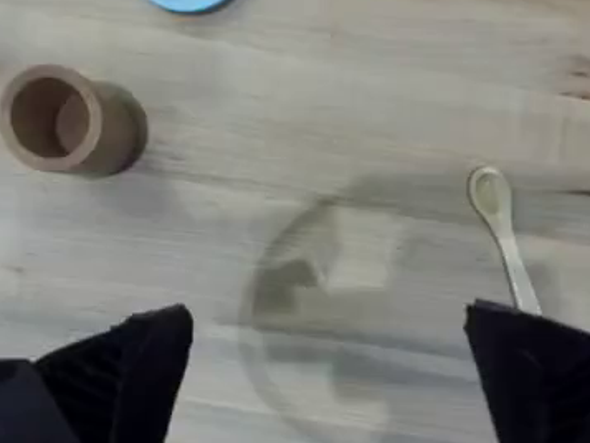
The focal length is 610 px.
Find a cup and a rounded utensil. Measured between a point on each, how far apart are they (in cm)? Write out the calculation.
Cup: pixel (60, 121), depth ≈ 39.2 cm
Rounded utensil: pixel (504, 233), depth ≈ 39.4 cm
Gap across the image ≈ 29.8 cm
Depth gap = 39.4 − 39.2 = 0.2 cm
Straight-line distance = √(gap across the image² + depth gap²) = √(29.8² + 0.2²) = 29.8 cm
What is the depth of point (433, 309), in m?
0.401
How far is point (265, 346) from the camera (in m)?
0.403
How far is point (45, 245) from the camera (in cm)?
39.6
